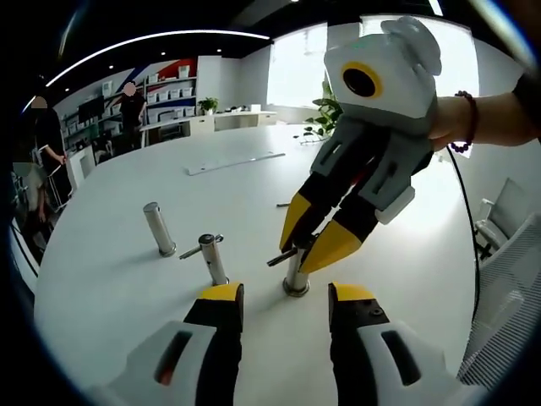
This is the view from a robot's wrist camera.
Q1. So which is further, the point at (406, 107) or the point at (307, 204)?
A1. The point at (307, 204)

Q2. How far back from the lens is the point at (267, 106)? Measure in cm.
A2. 396.2 centimeters

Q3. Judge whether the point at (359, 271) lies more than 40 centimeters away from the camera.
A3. No

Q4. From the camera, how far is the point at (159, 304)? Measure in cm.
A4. 12.5 centimeters

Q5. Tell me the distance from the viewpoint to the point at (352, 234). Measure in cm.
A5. 10.9 centimeters

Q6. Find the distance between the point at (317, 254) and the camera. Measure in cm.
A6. 11.9 centimeters

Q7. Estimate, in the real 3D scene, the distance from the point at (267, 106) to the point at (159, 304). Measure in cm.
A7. 462.1 centimeters

